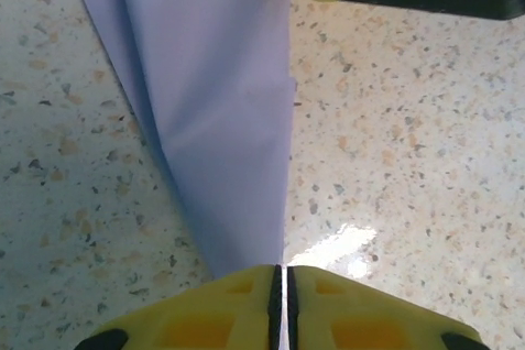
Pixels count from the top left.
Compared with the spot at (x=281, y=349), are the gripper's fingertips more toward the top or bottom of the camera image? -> The gripper's fingertips are closer to the top edge than the spot at (x=281, y=349).
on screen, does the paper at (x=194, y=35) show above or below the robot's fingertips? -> The paper at (x=194, y=35) appears above the robot's fingertips in the photo.
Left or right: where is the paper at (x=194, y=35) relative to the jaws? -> Left, as far as I can tell.
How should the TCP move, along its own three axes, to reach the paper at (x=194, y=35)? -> Go 2.4 cm left, 4.4 cm up and 4.2 cm forward.
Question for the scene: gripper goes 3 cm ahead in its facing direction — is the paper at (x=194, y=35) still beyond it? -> yes
